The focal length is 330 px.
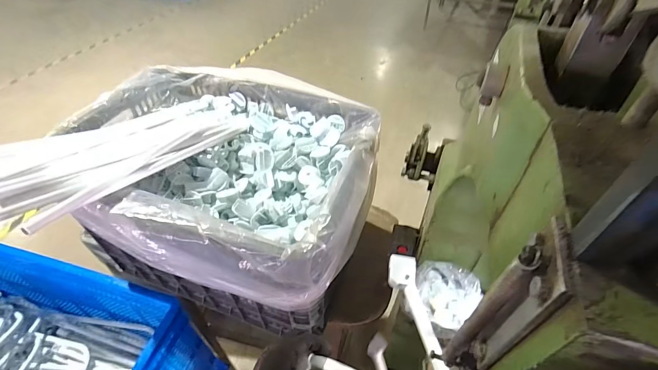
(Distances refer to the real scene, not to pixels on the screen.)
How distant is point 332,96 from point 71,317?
46.07 inches

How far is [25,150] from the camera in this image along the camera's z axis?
60.8cm

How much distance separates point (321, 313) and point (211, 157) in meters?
0.42

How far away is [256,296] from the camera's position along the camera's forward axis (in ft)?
1.93

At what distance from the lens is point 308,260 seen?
0.49 m

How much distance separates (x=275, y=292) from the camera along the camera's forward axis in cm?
57.4

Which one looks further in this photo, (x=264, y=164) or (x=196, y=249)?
(x=264, y=164)

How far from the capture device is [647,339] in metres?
0.12

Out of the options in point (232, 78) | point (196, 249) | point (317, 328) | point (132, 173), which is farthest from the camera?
point (232, 78)

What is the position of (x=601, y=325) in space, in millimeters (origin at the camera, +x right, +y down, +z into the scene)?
(101, 52, 123)

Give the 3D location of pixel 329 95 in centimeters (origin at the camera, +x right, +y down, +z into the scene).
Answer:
(0.1, -21.2, 78.3)

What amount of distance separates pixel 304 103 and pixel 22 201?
1.822ft

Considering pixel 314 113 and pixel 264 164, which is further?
pixel 314 113

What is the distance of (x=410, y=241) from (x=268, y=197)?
308 mm

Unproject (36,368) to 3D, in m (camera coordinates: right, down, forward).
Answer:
(-0.898, 0.564, 1.017)

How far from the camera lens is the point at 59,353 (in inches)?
41.29

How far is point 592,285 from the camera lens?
13.3cm

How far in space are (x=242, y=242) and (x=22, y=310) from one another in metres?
1.16

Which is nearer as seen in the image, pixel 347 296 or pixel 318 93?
pixel 318 93

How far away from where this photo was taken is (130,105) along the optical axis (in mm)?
811

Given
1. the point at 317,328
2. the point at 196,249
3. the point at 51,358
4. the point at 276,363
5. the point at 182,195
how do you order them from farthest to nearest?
the point at 51,358 → the point at 317,328 → the point at 182,195 → the point at 196,249 → the point at 276,363

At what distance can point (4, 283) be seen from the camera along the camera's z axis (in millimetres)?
1292

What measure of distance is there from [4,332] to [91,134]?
2.658ft
